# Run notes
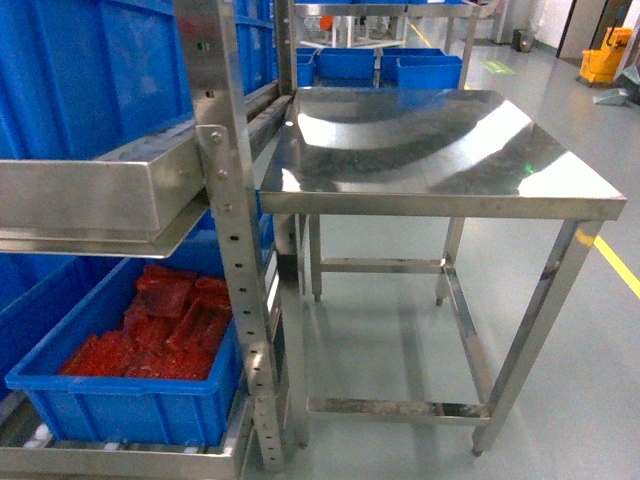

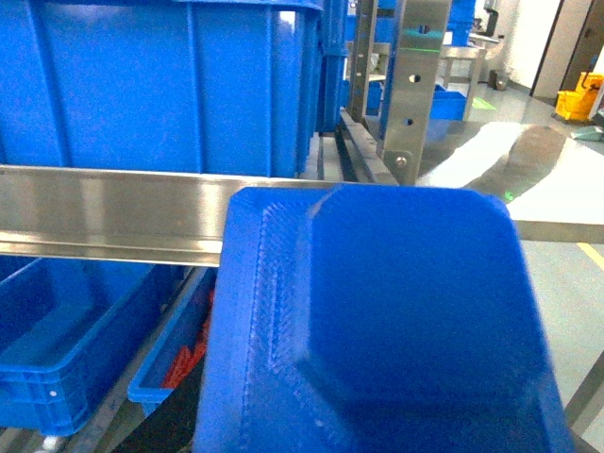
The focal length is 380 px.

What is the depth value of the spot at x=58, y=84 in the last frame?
~34.1cm
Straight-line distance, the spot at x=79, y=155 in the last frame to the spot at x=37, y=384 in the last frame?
~50.4cm
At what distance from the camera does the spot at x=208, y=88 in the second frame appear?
~33.7cm
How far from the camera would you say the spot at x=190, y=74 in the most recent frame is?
~33.2cm
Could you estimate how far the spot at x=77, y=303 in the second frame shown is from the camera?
~107.5cm
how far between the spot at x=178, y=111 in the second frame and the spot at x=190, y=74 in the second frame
~3.5cm
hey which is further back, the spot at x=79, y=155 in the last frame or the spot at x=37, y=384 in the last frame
The spot at x=37, y=384 in the last frame
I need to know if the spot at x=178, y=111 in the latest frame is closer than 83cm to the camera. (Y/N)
Y
